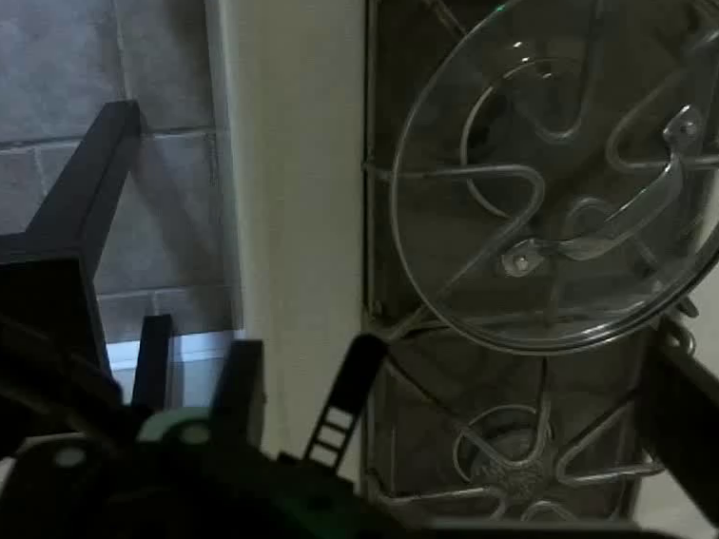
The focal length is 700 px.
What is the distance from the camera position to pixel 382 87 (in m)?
0.381

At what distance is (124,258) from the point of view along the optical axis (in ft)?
3.911

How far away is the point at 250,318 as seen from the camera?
1.357ft

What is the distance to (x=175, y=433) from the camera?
111 millimetres

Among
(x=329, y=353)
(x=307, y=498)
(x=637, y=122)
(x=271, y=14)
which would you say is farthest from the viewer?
(x=329, y=353)

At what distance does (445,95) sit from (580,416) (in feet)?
0.804

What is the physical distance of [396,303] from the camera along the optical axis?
1.403 ft

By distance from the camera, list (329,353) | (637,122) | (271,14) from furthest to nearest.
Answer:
(329,353) → (637,122) → (271,14)

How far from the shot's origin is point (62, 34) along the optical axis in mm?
1097

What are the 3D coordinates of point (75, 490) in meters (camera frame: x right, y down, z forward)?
(-0.040, 0.031, 0.094)

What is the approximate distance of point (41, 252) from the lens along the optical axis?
1.800ft

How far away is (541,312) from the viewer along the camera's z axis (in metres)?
0.426

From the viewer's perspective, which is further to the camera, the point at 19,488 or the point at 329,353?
the point at 329,353

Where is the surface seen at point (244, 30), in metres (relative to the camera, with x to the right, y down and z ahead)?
(-0.057, -0.118, 0.348)

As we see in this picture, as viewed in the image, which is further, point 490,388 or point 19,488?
point 490,388

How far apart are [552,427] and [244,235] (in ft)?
0.820

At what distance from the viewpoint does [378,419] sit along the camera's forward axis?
0.464 m

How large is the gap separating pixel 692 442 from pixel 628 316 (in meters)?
0.317

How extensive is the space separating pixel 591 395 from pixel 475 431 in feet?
0.265

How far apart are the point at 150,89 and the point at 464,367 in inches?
33.74

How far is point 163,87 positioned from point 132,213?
0.214m

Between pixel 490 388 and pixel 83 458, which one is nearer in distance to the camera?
pixel 83 458

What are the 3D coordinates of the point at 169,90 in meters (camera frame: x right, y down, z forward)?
(-0.308, -0.289, 1.126)
